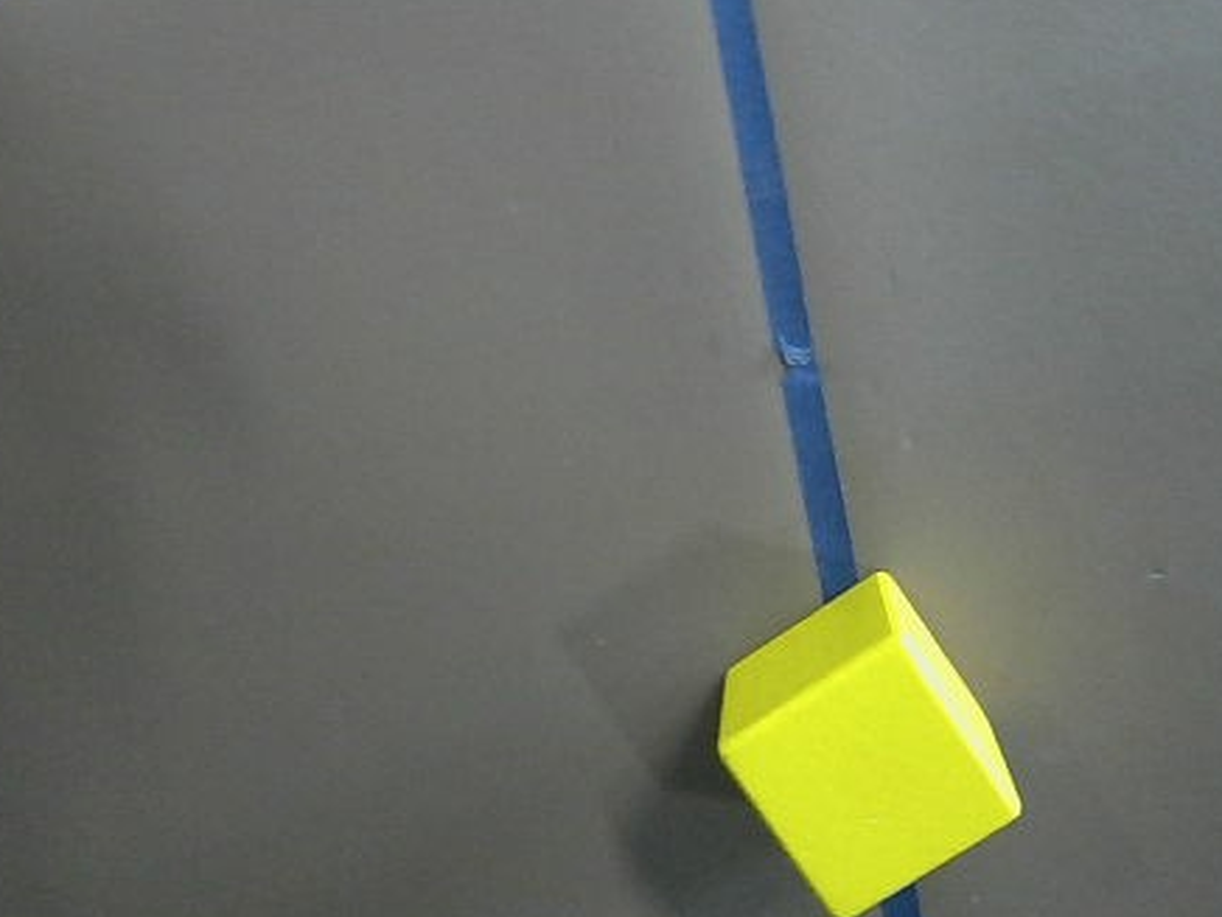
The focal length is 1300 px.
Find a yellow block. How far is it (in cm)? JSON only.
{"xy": [859, 747], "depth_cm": 28.1}
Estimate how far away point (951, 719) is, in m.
0.28
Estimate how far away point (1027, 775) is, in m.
0.33
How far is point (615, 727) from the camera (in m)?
0.33
